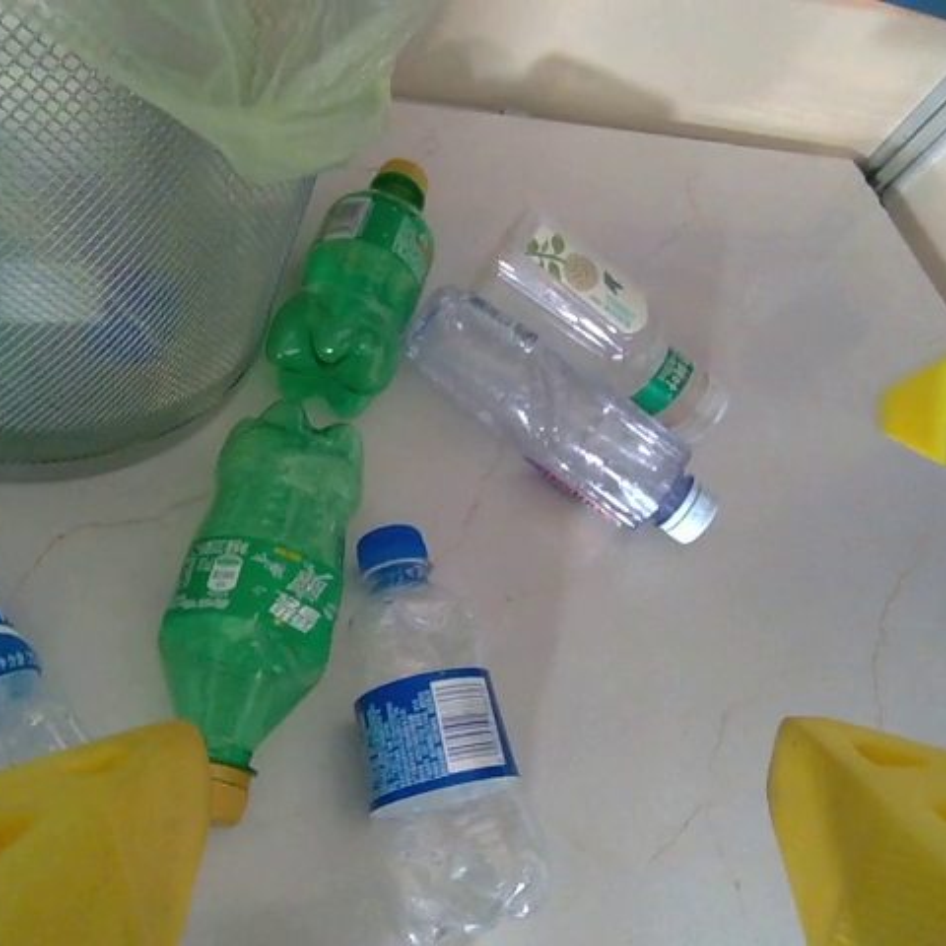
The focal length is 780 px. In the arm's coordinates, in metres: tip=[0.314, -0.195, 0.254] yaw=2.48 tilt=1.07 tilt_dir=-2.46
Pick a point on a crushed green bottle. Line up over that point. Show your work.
Crushed green bottle: pixel (308, 475)
Where the gripper would land: (238, 897)
Gap right in the image ≈ -0.002 m
Gap up in the image ≈ 0.146 m
Image right, in the arm's axes = (cos(yaw), sin(yaw)) = (cos(2.48), sin(2.48)) = (-0.789, 0.614)
Image up, in the arm's axes = (-sin(yaw), cos(yaw)) = (-0.614, -0.789)
Move = gap right · image right + gap up · image up = -0.002 · (-0.789, 0.614) + 0.146 · (-0.614, -0.789) = (-0.088, -0.116) m
New position = tip + move = (0.314, -0.195) + (-0.088, -0.116) = (0.226, -0.311) m
Length of the move = √((-0.088)² + (-0.116)²) = 0.146 m
Lined up before the move (within 0.02 m)? 0.146 ≥ 0.02, so no
